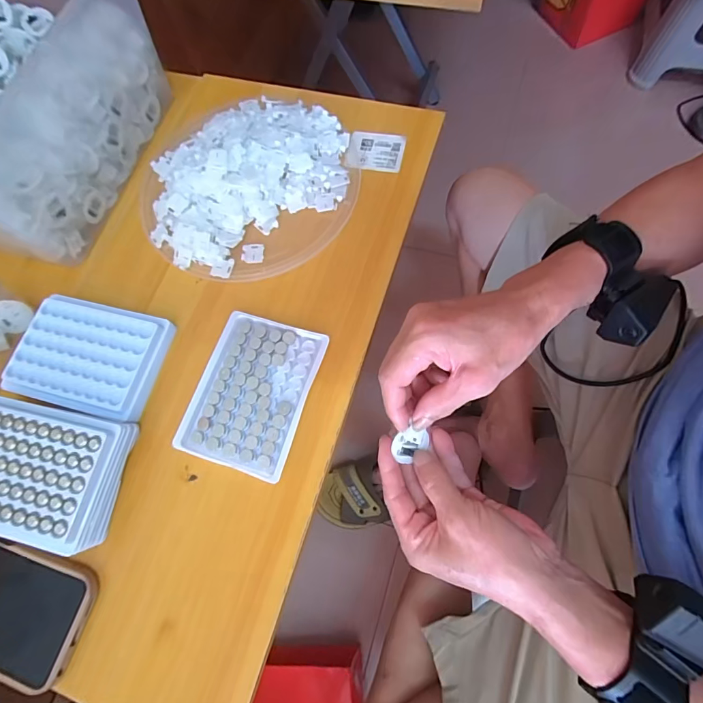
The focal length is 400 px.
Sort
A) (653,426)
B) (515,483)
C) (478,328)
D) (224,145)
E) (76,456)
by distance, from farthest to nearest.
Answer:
(515,483) → (224,145) → (653,426) → (76,456) → (478,328)

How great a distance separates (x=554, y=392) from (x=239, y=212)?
0.403 m

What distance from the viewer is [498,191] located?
0.540m

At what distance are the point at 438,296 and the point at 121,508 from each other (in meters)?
0.767

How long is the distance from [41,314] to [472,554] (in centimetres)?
40.4

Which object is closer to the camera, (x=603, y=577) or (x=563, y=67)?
(x=603, y=577)

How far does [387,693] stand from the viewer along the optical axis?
446 mm

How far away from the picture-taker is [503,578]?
0.258 m

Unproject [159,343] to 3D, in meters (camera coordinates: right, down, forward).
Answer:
(-0.170, -0.007, 0.356)

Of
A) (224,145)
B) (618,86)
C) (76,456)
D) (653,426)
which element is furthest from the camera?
(618,86)

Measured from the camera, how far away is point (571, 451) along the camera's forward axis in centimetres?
43.8

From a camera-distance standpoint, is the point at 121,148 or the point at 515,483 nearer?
the point at 121,148

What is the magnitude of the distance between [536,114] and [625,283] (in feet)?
3.398

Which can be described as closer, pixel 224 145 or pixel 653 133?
pixel 224 145

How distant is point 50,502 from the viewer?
0.294 metres

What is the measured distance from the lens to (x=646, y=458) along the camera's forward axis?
32.9cm

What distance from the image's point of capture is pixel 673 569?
296mm

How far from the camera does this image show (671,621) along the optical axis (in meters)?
0.225

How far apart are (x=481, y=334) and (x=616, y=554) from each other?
26.4 centimetres

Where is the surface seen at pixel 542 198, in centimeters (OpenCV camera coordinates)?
(24.3, -19.4, 51.3)

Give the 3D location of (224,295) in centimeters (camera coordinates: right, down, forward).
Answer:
(-12.0, -5.2, 38.1)

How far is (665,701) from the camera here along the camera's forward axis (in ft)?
0.752

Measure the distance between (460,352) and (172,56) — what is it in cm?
97.7
